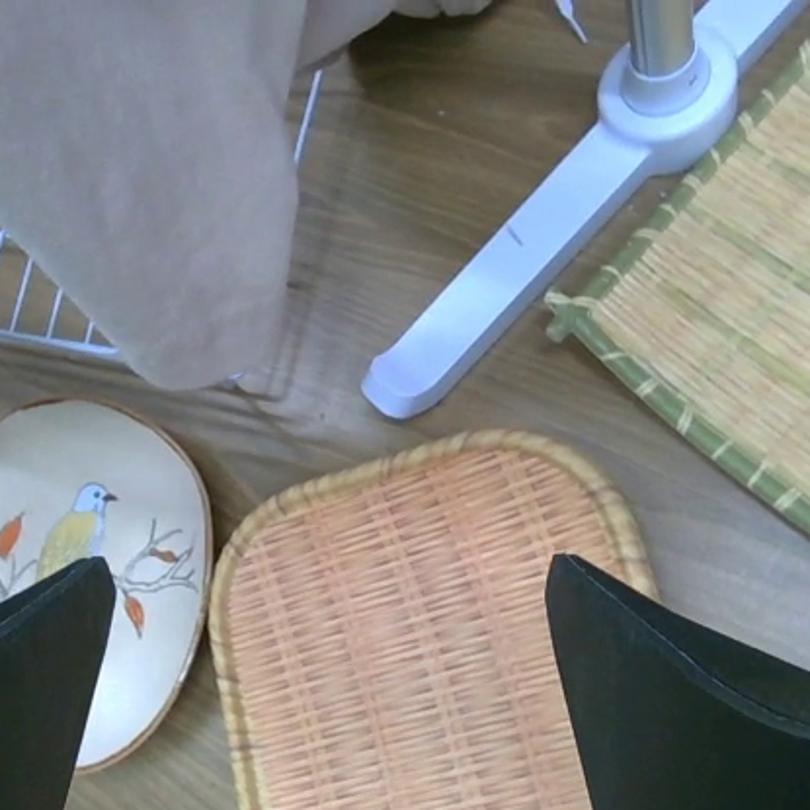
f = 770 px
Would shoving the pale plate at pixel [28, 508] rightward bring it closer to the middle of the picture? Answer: yes
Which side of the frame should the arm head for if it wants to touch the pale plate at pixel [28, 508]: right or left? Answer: left
